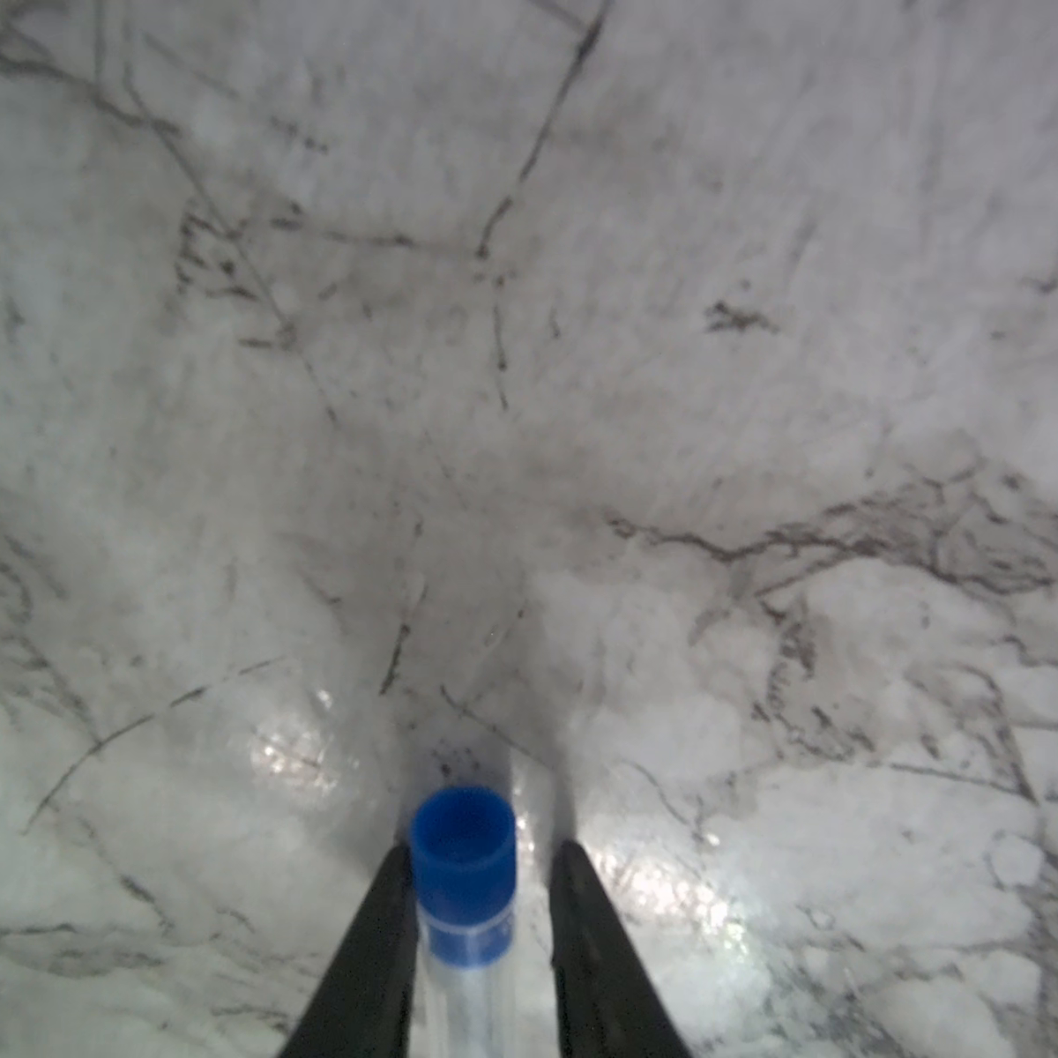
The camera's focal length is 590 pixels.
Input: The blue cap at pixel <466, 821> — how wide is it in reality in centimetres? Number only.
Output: 1.5
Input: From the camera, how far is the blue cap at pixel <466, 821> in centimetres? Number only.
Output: 8.8
